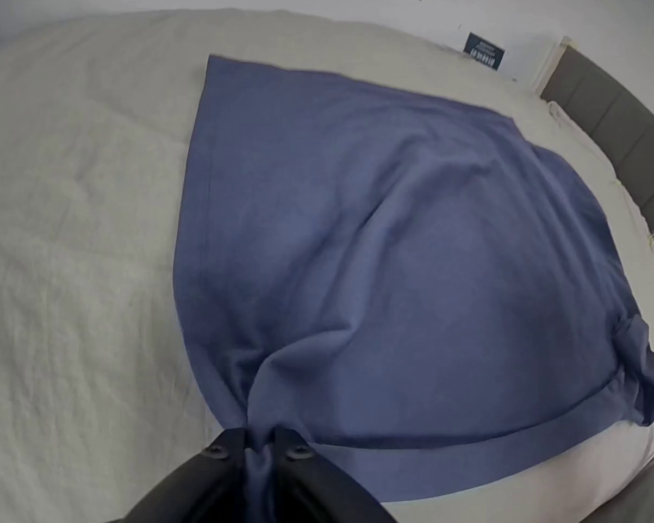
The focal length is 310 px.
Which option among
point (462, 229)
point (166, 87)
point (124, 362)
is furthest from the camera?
point (166, 87)

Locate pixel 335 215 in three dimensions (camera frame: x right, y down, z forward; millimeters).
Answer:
(7, -33, 222)

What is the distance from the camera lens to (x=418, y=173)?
0.28 meters

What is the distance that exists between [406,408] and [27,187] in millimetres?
335

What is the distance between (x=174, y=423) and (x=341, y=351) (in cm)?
9.8

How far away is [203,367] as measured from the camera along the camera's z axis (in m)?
0.14

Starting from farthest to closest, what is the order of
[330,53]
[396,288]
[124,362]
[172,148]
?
[330,53]
[172,148]
[396,288]
[124,362]

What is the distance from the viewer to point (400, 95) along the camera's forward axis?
1.330ft

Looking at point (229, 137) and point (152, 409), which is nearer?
point (152, 409)

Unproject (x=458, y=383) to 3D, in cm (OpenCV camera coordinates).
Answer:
(9.0, 7.7, 18.5)

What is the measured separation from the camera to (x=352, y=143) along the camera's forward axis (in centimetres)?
28.3

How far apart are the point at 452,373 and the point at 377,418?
6.4 cm

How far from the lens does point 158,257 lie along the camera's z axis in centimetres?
17.1

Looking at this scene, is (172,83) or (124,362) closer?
(124,362)

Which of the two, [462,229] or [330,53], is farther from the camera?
[330,53]

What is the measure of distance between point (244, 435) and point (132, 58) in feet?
1.67

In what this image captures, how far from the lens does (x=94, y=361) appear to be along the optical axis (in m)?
0.12

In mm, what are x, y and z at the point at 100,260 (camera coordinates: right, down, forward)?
(-141, -4, 158)

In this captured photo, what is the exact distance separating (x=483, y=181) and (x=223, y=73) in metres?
0.33

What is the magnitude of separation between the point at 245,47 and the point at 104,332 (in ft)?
1.56

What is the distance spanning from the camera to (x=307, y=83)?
35.0 centimetres

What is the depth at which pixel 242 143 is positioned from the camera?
0.25m

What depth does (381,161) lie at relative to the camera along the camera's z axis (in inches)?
10.88
